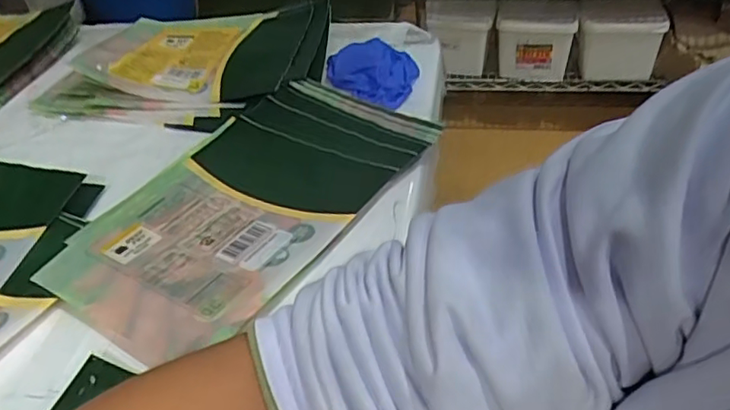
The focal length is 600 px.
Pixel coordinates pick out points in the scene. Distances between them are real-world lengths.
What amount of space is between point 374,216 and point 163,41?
42.8cm

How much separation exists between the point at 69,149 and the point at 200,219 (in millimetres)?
207

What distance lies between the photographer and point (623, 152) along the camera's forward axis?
22.0 cm

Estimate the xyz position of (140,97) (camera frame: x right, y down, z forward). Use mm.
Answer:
(-232, -111, 619)

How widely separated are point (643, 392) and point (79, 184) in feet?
1.548

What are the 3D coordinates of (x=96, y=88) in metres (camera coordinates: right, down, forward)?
(-0.279, -0.121, 0.623)

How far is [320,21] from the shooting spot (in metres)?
0.724

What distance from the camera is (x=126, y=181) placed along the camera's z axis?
533 millimetres

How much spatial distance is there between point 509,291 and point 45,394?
30.8 cm

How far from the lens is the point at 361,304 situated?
24.5cm

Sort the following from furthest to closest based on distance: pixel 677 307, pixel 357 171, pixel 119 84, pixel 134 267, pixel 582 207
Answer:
1. pixel 119 84
2. pixel 357 171
3. pixel 134 267
4. pixel 582 207
5. pixel 677 307

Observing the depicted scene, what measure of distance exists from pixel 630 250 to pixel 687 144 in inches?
1.63

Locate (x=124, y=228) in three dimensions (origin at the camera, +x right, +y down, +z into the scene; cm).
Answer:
(-18.4, 1.8, 45.9)

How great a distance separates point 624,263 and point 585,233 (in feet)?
0.054

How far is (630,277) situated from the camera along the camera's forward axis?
0.201 metres

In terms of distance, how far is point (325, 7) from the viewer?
0.710 metres

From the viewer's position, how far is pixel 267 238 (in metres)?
0.439

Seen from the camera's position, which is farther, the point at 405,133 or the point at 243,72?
the point at 243,72

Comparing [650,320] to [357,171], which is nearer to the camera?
[650,320]

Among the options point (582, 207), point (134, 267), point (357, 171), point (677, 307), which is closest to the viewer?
point (677, 307)

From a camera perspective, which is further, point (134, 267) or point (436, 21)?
point (436, 21)

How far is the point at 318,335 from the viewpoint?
248mm

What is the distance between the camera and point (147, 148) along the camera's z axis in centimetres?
57.0
